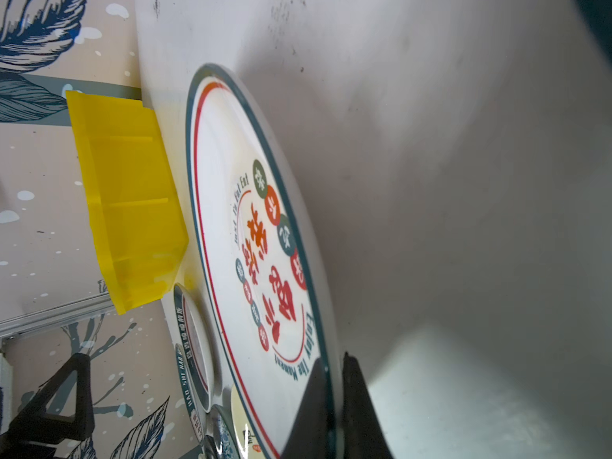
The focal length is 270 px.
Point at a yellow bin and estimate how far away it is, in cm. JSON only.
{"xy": [138, 229], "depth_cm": 34.0}
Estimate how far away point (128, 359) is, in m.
0.755
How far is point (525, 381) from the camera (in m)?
0.074
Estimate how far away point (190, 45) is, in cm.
24.2
